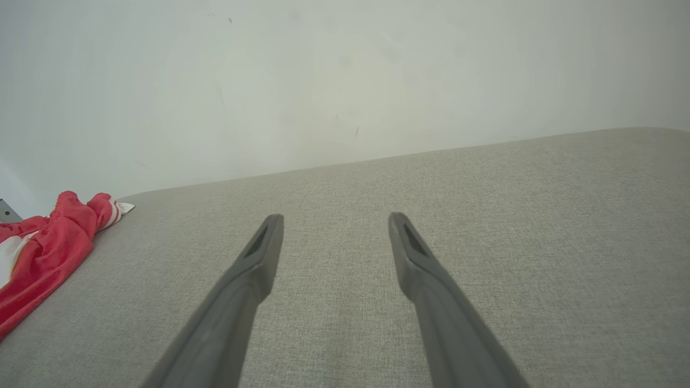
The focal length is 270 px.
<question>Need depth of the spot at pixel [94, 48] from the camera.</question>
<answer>~54.3 centimeters</answer>
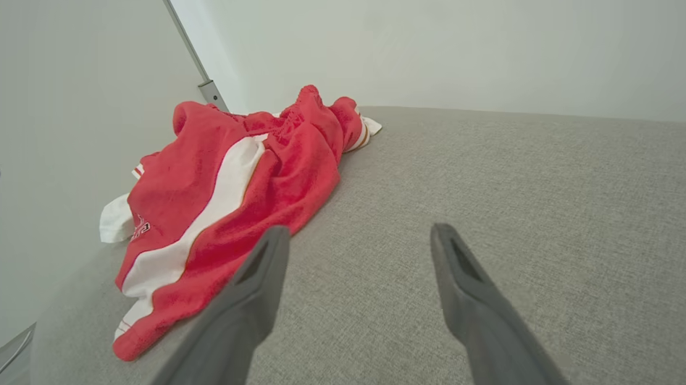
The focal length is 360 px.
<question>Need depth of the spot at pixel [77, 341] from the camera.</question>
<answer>~29.4 centimeters</answer>
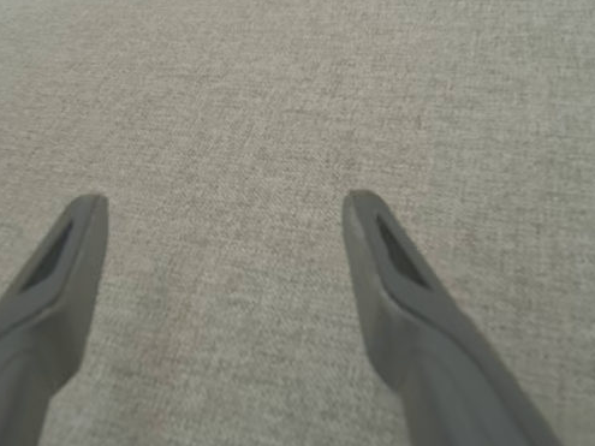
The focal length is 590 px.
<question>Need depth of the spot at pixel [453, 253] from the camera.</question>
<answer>~12.4 centimeters</answer>
